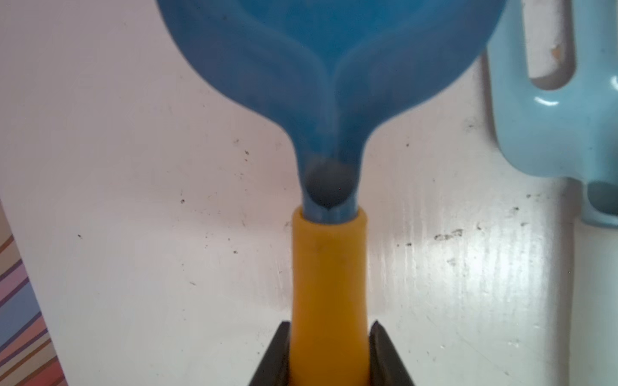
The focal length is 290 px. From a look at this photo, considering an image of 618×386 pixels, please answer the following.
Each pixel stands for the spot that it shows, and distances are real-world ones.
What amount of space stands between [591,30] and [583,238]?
66 millimetres

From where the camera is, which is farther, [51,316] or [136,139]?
[51,316]

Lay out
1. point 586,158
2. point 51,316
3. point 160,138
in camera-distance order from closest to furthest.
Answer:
point 586,158
point 160,138
point 51,316

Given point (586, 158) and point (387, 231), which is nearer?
point (586, 158)

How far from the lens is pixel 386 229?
0.129m

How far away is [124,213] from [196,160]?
0.059 meters

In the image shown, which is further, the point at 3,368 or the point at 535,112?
the point at 3,368

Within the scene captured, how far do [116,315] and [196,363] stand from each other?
6.0cm

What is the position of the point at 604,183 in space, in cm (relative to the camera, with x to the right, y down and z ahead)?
(10.2, -0.3, 9.2)

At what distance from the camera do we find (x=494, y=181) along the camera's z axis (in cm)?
11.0

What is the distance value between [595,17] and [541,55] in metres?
0.016

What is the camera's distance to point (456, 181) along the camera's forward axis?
0.373 ft

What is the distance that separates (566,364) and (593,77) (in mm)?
113

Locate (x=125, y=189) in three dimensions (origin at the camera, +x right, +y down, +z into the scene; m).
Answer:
(-0.101, -0.002, 0.166)

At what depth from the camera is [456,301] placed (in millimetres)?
128

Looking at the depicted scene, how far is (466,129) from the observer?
10.7 cm

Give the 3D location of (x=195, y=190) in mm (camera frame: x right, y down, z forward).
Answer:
(-58, -1, 153)

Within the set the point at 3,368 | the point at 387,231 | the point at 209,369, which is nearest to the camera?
the point at 387,231

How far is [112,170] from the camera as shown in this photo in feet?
0.542

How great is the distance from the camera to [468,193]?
0.114 metres

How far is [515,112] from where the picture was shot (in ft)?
0.317

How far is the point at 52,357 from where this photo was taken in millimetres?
276

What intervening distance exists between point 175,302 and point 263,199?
88mm
